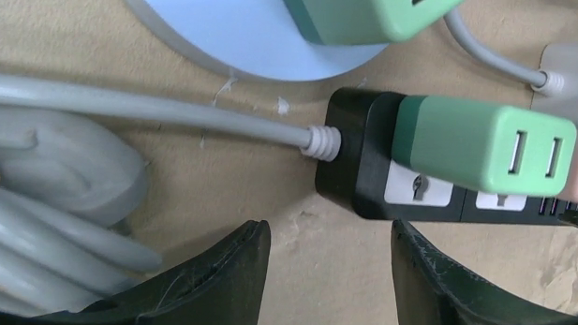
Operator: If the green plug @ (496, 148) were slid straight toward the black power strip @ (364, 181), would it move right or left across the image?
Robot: left
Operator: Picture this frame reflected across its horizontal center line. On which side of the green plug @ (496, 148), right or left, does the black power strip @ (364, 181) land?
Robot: left
